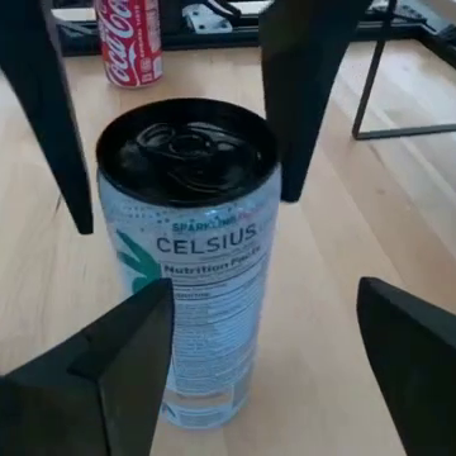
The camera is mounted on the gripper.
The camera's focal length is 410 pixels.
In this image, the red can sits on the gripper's left.
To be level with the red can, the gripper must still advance 37.2 centimeters.
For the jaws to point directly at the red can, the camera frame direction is up.
